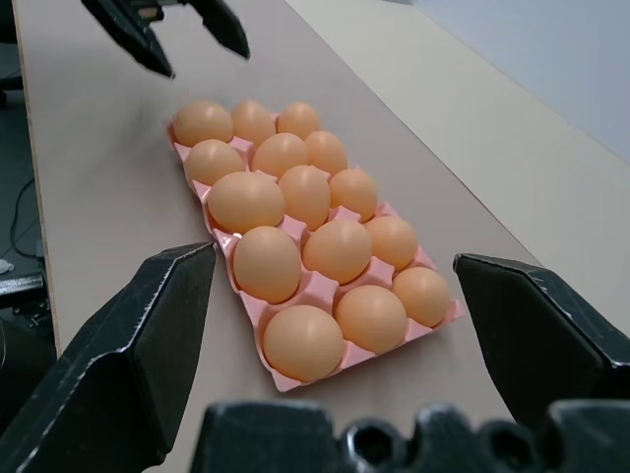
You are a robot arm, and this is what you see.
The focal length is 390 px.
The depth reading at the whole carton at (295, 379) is 0.199 metres.
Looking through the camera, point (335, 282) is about 0.236 metres away.
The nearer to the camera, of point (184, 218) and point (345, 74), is point (184, 218).
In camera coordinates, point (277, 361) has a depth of 0.197 metres.
